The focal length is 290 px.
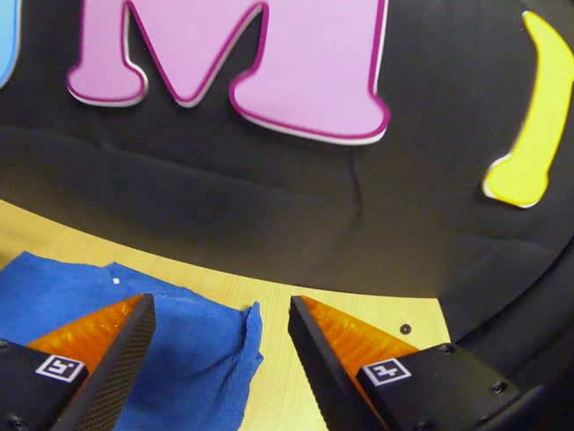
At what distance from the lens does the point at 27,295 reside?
278 mm

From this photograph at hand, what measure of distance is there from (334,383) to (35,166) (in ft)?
1.72

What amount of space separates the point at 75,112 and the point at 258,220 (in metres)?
0.30

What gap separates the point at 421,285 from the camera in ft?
1.58

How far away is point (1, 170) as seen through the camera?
326mm

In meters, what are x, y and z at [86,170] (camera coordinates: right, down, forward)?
(-0.288, -0.072, 0.326)

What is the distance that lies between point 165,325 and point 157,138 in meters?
0.29

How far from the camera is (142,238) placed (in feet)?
1.42

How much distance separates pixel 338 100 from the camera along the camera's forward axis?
0.25 m

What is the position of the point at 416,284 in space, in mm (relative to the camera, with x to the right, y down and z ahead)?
(252, 148, 478)

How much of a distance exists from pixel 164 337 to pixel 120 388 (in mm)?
295

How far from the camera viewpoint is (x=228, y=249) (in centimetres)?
42.8

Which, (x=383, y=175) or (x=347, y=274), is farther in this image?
(x=347, y=274)

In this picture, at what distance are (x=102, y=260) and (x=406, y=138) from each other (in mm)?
514

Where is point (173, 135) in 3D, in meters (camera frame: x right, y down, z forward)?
(-0.126, -0.104, 0.286)

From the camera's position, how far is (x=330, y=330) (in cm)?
11.5

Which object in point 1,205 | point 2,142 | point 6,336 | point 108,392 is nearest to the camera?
point 108,392

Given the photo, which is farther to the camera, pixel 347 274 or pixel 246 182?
pixel 347 274

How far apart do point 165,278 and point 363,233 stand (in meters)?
0.33

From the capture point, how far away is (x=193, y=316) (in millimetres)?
365

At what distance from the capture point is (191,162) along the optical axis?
1.022 feet

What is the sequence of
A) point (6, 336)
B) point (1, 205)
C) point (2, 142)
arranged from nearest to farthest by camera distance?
point (6, 336)
point (2, 142)
point (1, 205)
